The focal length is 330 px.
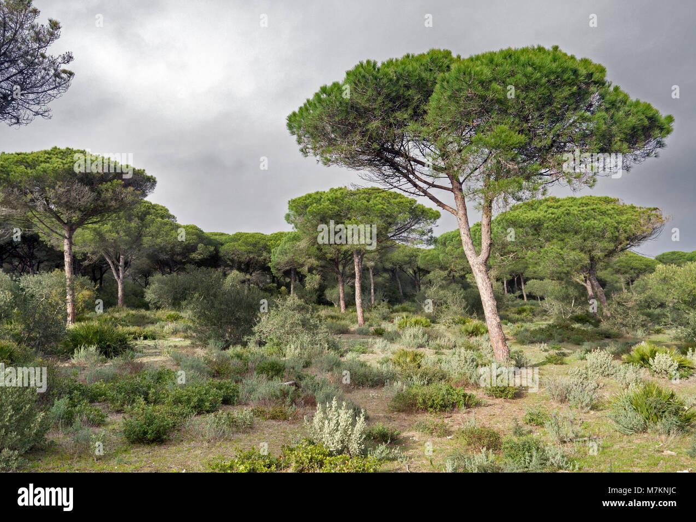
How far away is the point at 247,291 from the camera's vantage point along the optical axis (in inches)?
532

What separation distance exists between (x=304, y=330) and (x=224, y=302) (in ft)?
11.4

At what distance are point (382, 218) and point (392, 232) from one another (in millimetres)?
1322

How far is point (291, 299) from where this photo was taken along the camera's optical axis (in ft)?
39.7

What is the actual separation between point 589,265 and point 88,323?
23887mm

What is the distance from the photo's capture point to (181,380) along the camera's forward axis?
7076mm

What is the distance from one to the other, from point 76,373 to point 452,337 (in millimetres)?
12416

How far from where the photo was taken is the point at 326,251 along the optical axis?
23.4 meters

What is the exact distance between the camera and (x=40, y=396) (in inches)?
220

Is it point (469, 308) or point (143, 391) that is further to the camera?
point (469, 308)

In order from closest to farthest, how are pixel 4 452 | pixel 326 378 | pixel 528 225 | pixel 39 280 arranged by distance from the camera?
pixel 4 452 < pixel 326 378 < pixel 39 280 < pixel 528 225

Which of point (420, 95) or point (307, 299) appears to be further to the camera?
point (307, 299)

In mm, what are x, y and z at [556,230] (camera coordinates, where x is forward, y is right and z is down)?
(19625, 12506, -1804)

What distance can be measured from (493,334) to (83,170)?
61.7ft

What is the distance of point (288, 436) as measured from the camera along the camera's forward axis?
5094 millimetres

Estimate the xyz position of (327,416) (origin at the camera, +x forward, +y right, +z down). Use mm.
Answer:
(4963, -314, 2361)

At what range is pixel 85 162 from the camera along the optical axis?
15.7 m

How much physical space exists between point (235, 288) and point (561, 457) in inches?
470

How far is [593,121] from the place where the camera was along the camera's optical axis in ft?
28.4

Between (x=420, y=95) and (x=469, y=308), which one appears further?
(x=469, y=308)

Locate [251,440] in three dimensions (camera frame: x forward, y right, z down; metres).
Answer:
(4.93, -1.46, 2.71)

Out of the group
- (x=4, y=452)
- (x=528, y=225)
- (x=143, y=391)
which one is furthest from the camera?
(x=528, y=225)

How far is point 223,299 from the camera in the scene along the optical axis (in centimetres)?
1252
